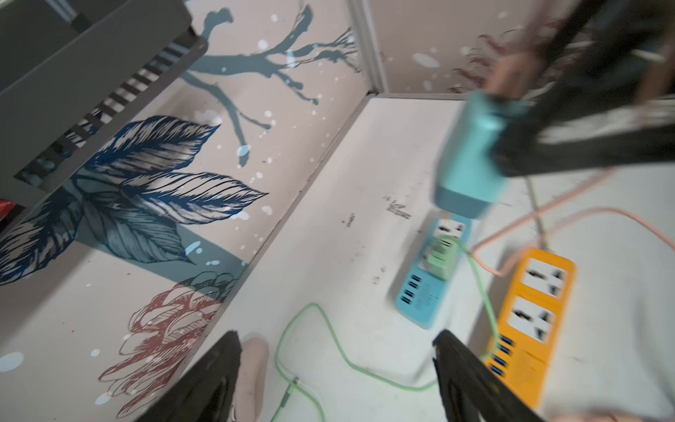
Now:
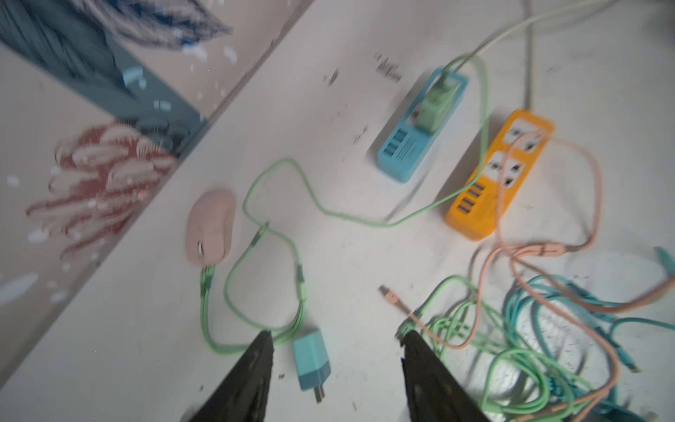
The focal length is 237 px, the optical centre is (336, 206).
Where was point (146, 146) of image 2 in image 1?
[198, 298]
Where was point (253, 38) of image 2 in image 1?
[284, 192]
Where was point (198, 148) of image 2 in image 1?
[238, 294]
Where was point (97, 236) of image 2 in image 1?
[149, 390]
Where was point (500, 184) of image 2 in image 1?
[532, 337]
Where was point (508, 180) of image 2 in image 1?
[540, 332]
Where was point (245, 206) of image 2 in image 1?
[276, 357]
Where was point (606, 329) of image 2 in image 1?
out of view
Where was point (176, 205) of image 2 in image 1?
hidden
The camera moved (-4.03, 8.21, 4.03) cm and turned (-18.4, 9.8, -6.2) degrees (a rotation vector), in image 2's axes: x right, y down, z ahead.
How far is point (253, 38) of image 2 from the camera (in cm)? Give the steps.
In image 1: (284, 192)
Lens distortion: small, but non-square pixels can throw off triangulation
Depth by eye ≈ 45.4 cm
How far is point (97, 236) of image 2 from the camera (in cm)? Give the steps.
In image 1: (149, 390)
Lens distortion: small, but non-square pixels can throw off triangulation
Depth by eye ≈ 39.9 cm
